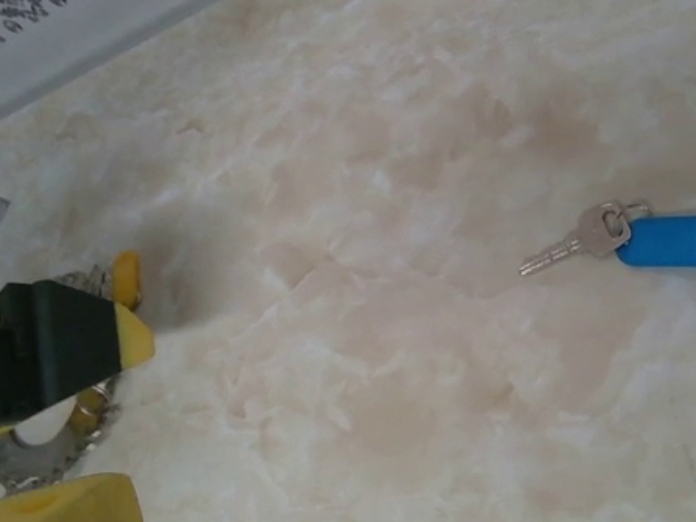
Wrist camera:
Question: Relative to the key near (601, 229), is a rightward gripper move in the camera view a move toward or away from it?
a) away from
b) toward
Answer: b

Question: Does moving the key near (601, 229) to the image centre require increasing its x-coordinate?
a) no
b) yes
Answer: a

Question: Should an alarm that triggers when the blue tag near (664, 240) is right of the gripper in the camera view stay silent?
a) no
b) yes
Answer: a

